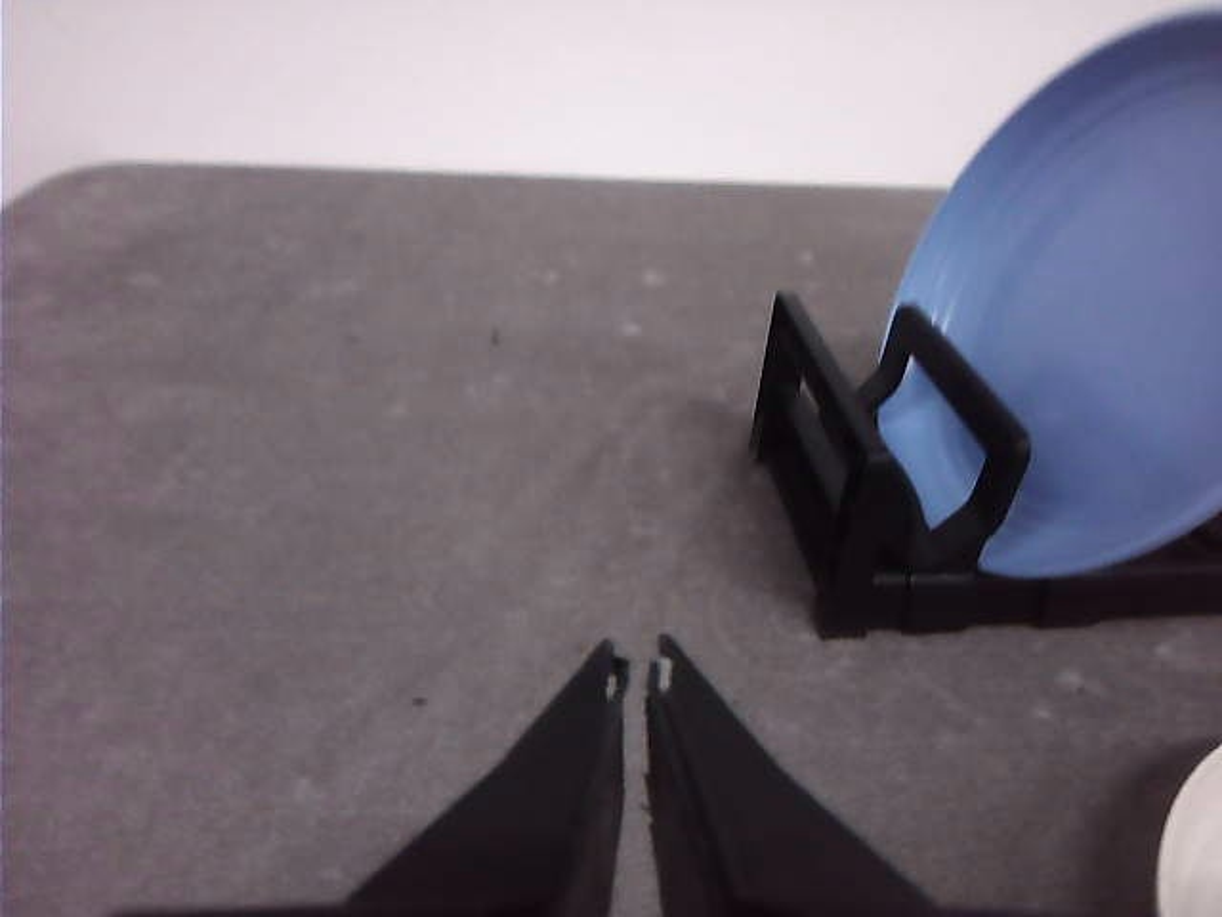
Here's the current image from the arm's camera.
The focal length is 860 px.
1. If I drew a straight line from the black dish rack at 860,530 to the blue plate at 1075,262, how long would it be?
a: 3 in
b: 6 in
b: 6 in
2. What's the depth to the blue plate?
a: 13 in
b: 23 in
a: 13 in
